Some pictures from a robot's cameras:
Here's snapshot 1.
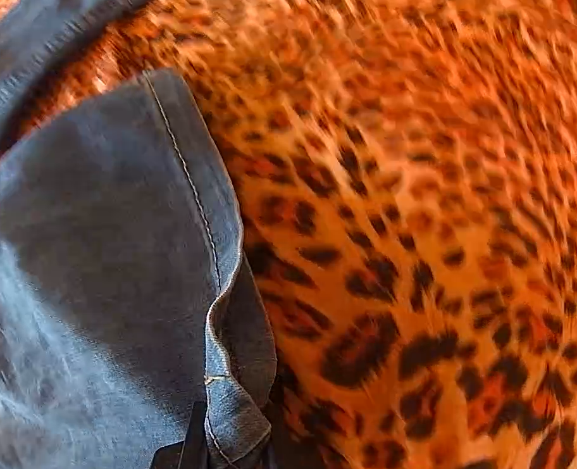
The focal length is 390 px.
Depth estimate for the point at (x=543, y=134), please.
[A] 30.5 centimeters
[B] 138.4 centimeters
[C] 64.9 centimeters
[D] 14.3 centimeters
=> D
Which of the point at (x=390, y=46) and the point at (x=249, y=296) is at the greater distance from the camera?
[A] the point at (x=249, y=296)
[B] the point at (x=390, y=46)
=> B
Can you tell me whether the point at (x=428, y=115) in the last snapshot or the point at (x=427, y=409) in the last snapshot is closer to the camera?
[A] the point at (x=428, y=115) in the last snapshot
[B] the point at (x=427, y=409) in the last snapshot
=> B
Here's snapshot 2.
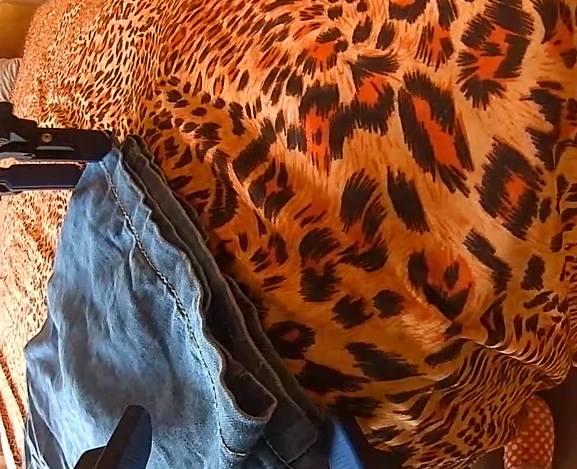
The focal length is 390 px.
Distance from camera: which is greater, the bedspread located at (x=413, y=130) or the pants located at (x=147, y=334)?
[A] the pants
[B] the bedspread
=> A
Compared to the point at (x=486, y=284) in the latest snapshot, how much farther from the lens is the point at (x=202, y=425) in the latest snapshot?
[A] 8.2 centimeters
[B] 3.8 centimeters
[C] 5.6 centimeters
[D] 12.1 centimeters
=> B
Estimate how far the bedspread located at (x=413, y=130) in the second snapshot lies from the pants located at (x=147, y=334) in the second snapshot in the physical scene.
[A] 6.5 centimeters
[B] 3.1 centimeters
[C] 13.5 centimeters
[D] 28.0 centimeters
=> C
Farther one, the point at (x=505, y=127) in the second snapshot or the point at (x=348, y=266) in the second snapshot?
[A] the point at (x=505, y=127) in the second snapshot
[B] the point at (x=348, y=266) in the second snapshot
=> B
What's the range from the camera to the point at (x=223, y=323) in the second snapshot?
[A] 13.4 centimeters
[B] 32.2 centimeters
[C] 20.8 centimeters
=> A
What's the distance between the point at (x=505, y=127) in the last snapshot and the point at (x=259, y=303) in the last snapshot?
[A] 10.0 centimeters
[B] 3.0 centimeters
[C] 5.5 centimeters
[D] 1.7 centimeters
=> A
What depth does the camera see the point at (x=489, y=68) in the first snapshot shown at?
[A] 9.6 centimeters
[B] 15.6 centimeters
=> B
